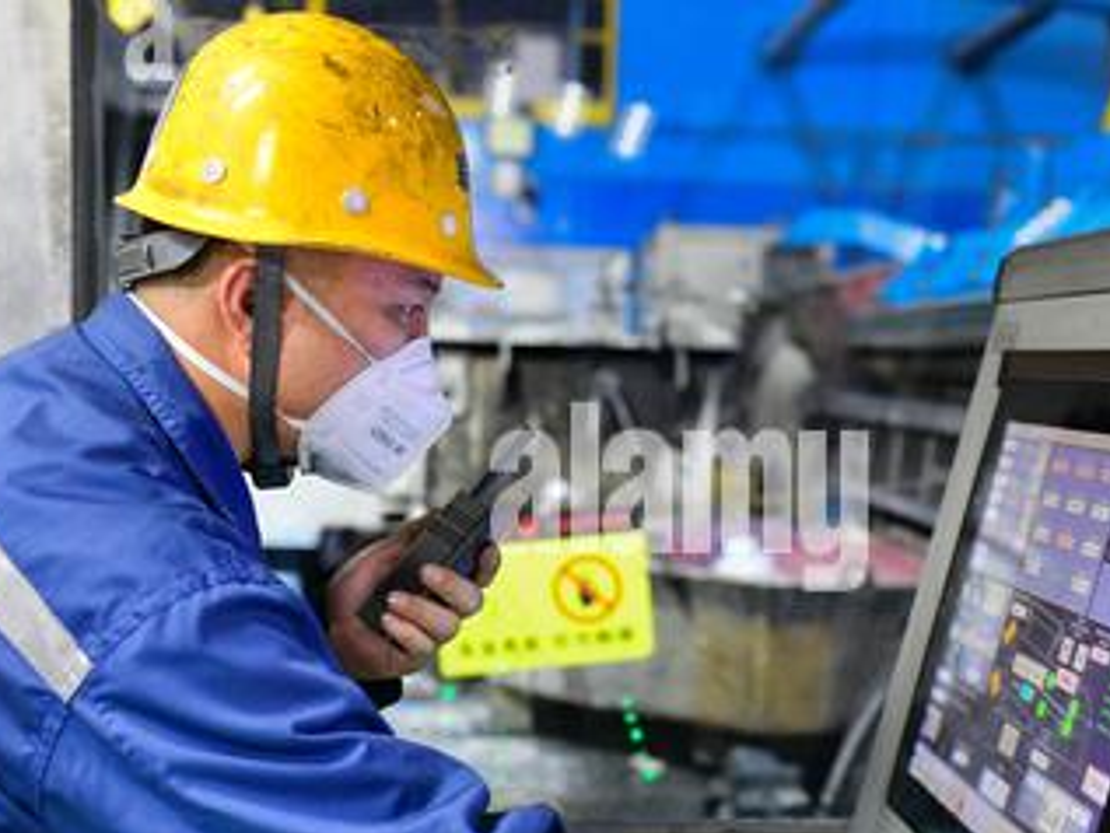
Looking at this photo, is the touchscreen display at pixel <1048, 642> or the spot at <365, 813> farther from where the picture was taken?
the touchscreen display at pixel <1048, 642>
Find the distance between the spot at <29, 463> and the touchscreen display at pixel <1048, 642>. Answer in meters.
0.72 meters
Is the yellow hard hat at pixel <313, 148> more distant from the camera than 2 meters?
no
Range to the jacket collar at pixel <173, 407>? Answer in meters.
1.34 meters
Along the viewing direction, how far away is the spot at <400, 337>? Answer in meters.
1.46 meters
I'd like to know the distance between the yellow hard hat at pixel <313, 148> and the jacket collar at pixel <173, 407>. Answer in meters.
0.22 meters
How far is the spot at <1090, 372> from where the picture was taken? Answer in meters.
1.38 meters
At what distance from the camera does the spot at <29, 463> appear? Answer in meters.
1.23 meters
